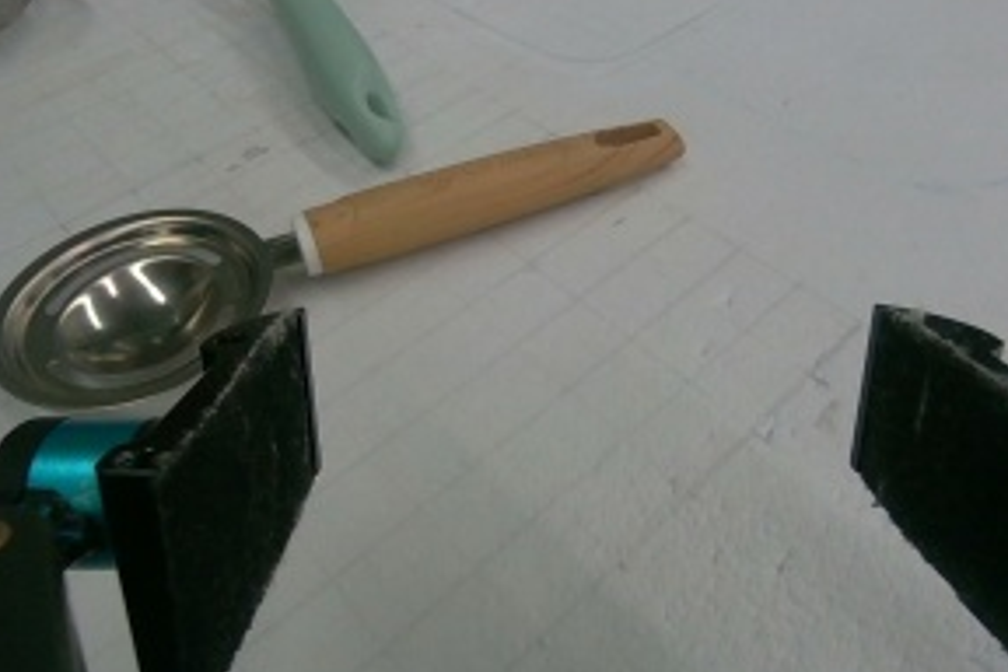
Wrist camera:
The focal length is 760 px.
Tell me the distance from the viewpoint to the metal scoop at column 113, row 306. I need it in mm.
Its depth is about 207 millimetres.
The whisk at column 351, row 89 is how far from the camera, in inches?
I'd estimate 9.8 inches.
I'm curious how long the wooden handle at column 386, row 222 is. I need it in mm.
118 millimetres or so.
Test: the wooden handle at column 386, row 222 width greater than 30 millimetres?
no
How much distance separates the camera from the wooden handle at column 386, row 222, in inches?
About 8.2 inches from the camera.
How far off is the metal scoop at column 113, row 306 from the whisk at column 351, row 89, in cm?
I get 10.0 centimetres.
